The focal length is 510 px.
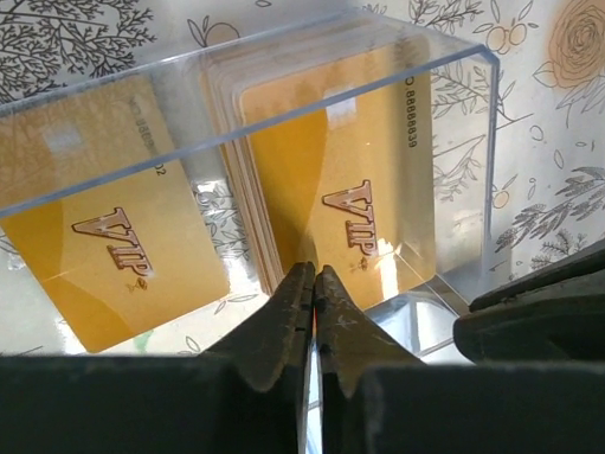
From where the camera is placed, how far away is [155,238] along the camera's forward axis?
16.8 centimetres

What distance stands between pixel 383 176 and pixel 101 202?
0.275 feet

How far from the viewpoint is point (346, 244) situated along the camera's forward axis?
156mm

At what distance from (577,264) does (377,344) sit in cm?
6.6

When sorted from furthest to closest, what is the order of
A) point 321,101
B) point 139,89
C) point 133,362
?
point 139,89, point 321,101, point 133,362

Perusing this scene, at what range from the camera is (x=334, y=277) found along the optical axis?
129mm

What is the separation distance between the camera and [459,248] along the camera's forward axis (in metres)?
0.24

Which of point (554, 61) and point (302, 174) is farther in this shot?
point (554, 61)

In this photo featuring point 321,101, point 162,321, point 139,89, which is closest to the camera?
point 321,101

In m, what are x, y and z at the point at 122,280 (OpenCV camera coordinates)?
(-0.060, 0.018, 0.172)

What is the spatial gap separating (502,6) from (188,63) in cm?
11.6

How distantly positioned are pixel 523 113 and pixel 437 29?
6.3 centimetres

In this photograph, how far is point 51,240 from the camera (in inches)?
6.05

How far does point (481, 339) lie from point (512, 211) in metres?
0.12

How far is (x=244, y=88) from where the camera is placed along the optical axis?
0.13 meters

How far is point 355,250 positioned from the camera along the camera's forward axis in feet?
0.52

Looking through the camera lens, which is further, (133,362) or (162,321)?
(162,321)

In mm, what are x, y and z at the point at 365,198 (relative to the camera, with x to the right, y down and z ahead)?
(19, -8, 150)

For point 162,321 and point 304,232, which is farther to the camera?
point 162,321

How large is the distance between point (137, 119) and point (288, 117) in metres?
0.05

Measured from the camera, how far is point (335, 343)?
0.09m

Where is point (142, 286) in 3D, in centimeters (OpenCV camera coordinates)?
(-5.5, 2.0, 17.7)

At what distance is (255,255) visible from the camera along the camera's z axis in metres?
0.18
